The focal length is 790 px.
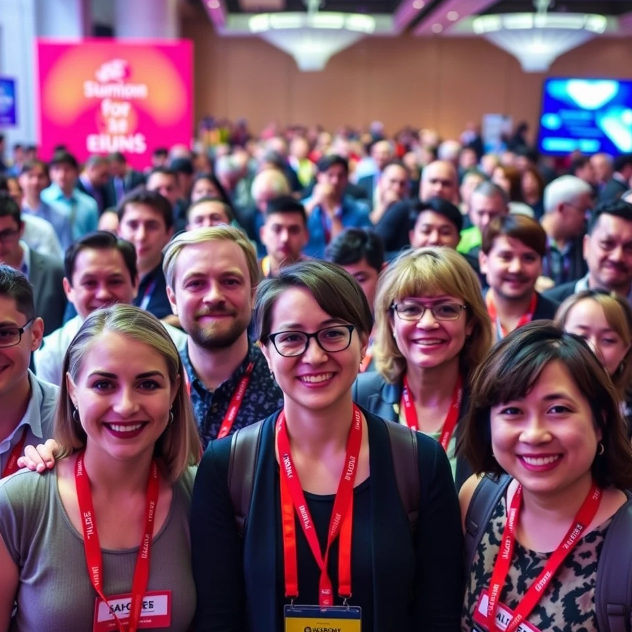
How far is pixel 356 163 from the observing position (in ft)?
41.6

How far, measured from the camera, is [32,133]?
13.6m

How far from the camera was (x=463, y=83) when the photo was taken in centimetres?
2297

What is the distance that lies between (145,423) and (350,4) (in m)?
18.8

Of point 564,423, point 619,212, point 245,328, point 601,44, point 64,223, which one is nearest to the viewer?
point 564,423

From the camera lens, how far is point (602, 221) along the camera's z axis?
12.6 ft

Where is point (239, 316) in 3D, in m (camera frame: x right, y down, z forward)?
(-0.26, 0.00, 2.64)

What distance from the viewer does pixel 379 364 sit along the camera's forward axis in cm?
267

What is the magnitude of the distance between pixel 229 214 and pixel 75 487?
329 centimetres

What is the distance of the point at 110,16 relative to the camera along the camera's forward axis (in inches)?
735

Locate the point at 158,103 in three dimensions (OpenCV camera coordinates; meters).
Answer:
(-1.39, -1.87, 6.96)

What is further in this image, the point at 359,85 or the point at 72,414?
the point at 359,85

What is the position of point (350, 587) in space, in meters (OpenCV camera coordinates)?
(0.08, 0.61, 1.76)

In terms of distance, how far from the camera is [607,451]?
1.78 m

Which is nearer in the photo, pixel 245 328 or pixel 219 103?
pixel 245 328

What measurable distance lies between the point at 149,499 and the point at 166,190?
4.85 m

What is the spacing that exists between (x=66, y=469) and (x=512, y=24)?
50.1 ft

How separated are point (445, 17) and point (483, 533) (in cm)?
1614

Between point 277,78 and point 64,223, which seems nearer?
point 64,223

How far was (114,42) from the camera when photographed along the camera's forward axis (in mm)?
6902

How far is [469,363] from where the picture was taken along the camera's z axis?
2577mm

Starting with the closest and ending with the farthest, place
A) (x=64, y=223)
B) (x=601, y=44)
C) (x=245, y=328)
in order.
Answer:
1. (x=245, y=328)
2. (x=64, y=223)
3. (x=601, y=44)

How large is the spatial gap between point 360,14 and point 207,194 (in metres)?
14.1
